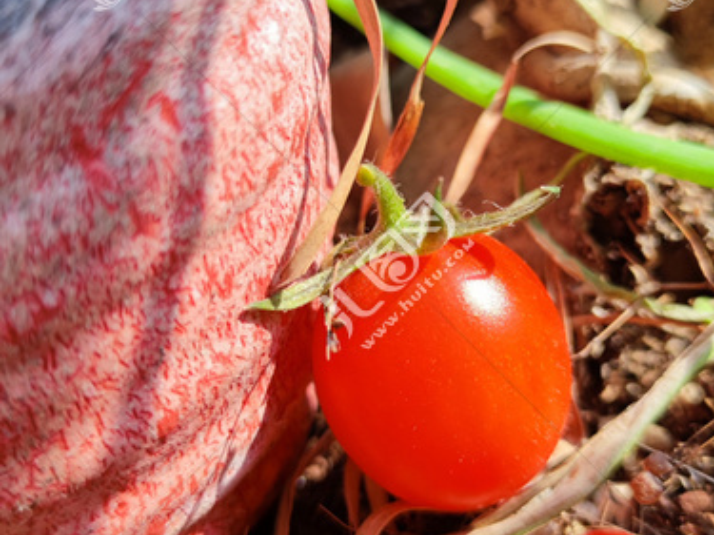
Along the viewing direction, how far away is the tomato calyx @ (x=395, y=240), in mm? ~170 millimeters
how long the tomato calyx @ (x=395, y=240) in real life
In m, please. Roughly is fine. ~0.03 meters
